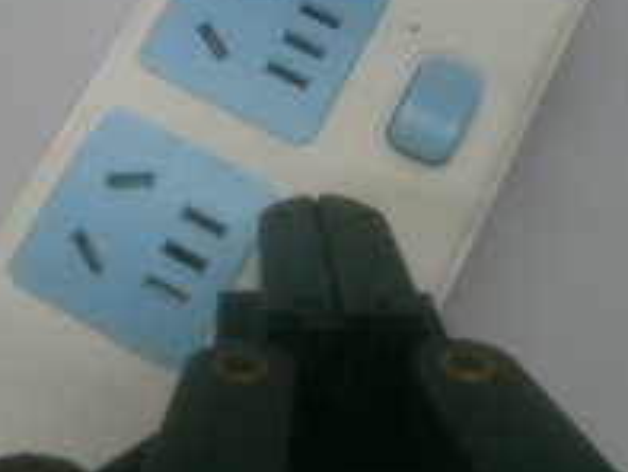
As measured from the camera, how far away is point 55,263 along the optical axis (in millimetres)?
110

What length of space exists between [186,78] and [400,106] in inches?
1.45

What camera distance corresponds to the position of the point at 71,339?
0.108 m

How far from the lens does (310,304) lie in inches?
3.07

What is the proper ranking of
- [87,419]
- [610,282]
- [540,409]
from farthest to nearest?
[610,282] → [87,419] → [540,409]

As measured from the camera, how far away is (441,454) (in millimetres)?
66

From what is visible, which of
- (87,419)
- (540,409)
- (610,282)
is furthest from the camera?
(610,282)

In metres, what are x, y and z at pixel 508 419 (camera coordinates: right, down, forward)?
(0.018, 0.017, 0.066)

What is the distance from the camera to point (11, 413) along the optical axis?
105 mm

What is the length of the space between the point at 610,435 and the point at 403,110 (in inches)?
3.07

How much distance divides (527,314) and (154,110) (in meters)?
0.084

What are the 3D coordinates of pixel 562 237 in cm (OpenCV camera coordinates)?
(5.1, 0.0, 14.8)

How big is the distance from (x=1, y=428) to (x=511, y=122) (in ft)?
0.318

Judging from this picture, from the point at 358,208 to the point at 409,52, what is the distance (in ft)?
0.098

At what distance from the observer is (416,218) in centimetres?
11.6

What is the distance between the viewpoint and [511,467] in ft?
0.197

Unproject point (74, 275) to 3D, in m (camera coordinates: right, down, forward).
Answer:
(-0.039, 0.006, 0.109)

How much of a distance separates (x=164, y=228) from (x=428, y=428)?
0.193ft

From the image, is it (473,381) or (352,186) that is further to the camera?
(352,186)

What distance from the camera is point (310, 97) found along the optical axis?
11.8cm

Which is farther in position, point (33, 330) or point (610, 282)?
point (610, 282)

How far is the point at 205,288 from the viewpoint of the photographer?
0.111 m
